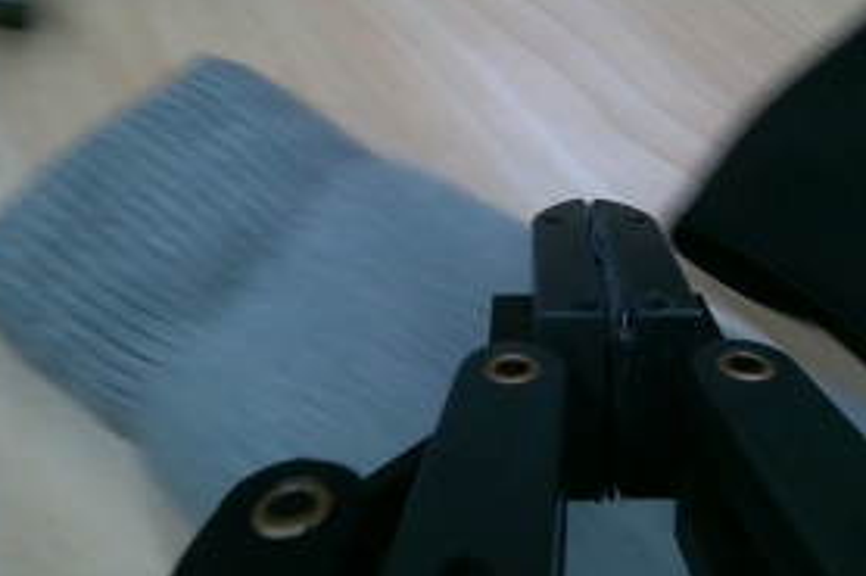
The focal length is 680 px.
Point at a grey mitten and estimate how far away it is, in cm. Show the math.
Position in the image: (232, 272)
Opposite edges: (112, 427), (378, 156)
Size in the image = sqrt((378 - 112)^2 + (427 - 156)^2) = 380 px
Physical size: about 9.0 cm
Distance = focal length * physical size / size in the image = 680 * 9.0 / 380 = 16.1 cm
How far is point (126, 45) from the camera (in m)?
0.214
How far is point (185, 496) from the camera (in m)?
0.138
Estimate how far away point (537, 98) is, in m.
0.201
